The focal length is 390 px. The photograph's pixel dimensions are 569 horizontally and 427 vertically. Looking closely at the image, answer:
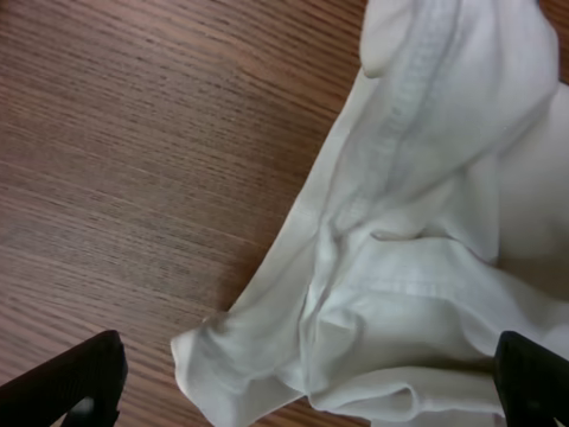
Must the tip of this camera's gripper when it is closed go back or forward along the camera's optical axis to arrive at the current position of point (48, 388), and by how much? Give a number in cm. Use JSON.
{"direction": "back", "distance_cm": 2.3}

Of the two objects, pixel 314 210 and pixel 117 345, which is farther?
pixel 314 210

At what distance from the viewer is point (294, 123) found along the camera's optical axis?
0.472 ft

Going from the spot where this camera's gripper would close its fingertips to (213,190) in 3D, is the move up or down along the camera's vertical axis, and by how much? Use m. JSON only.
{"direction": "up", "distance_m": 0.043}

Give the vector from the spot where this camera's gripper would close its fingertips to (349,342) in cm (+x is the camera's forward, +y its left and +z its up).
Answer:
(4.5, -1.8, -1.3)

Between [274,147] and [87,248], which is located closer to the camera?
[274,147]

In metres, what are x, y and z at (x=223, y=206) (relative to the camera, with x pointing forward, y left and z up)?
(0.156, 0.024, 0.003)

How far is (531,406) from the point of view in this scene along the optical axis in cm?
7.7

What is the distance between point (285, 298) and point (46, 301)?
109mm

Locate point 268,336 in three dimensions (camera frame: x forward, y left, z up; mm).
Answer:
(152, 6, -48)

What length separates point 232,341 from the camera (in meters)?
0.152

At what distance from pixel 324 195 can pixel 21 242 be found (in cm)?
13.0

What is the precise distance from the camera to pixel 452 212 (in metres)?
0.127

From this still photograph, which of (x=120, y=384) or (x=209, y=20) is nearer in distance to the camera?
(x=120, y=384)

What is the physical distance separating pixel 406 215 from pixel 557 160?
5.9 cm

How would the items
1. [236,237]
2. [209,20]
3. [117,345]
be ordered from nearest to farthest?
1. [117,345]
2. [209,20]
3. [236,237]

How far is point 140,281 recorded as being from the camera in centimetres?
16.9

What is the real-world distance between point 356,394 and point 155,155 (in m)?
0.117

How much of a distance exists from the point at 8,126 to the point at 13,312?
83 mm

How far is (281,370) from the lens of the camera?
154 mm

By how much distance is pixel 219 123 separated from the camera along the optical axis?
14.7 centimetres

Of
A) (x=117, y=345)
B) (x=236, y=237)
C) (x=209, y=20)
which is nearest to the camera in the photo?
(x=117, y=345)

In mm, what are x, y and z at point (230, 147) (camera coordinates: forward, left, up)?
(149, 20, 25)

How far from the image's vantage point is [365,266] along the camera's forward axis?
0.131 m

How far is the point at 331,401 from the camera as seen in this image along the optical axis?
13.9 cm

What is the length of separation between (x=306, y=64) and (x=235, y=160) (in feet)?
0.145

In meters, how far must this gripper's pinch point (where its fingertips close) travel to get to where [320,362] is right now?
0.052
